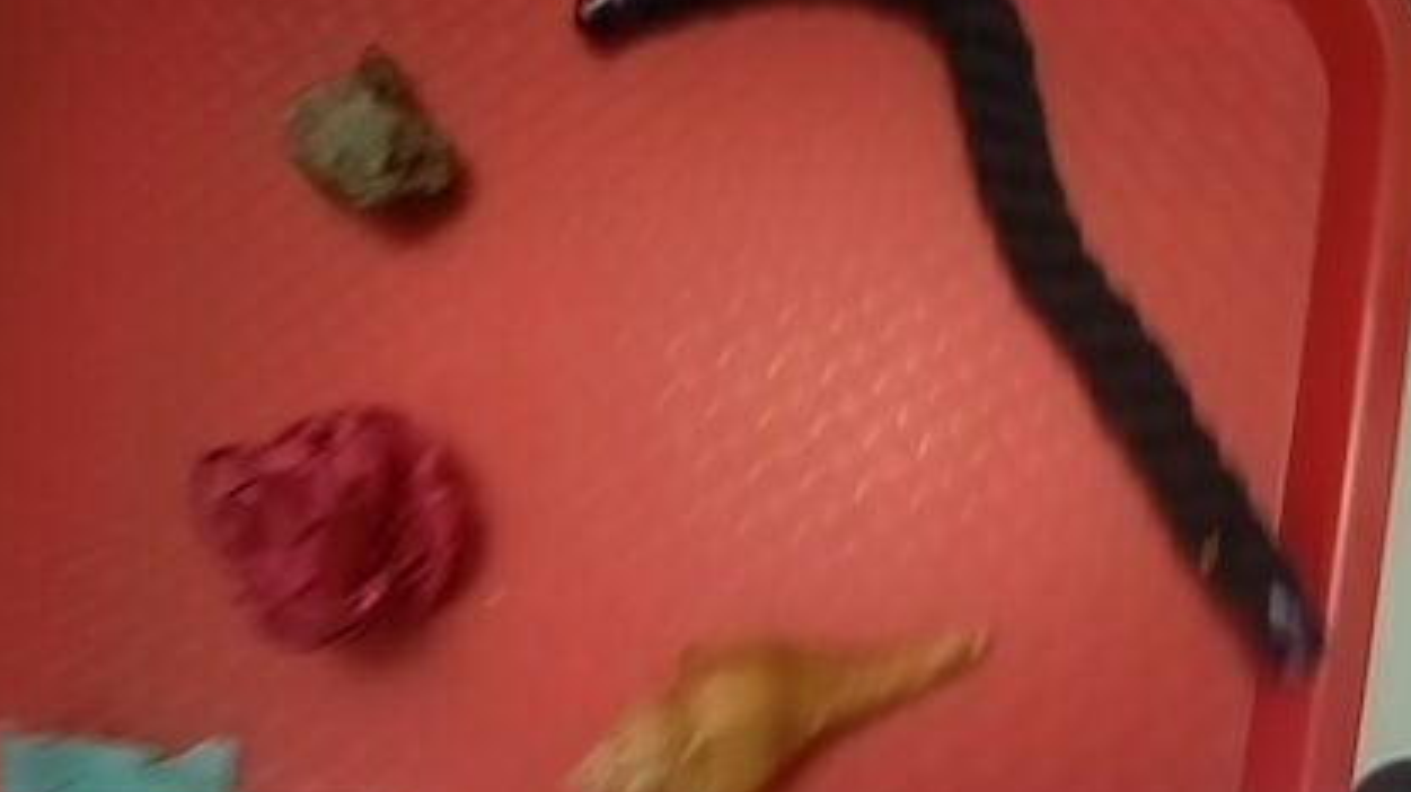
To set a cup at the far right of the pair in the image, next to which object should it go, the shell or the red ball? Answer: The shell.
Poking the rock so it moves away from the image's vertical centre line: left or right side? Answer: Right.
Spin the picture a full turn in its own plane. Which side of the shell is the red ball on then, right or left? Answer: Left.
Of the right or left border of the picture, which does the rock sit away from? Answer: Right.
